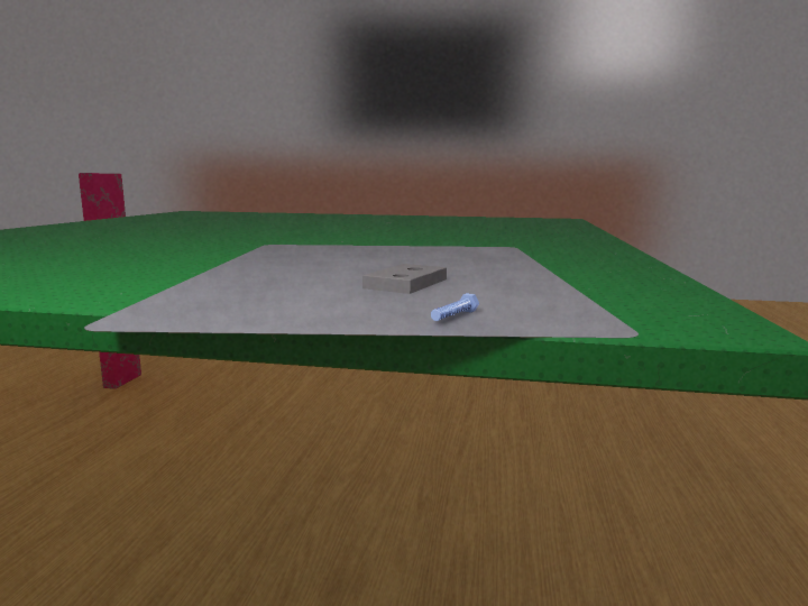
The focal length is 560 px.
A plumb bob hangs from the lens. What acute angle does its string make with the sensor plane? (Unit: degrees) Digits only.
13
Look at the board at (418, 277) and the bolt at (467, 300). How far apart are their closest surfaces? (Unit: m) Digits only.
0.067
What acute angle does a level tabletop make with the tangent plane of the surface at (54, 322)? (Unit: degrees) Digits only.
90
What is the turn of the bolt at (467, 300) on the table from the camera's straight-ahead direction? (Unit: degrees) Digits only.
35
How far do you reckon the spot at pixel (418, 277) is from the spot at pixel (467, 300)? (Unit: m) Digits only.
0.087
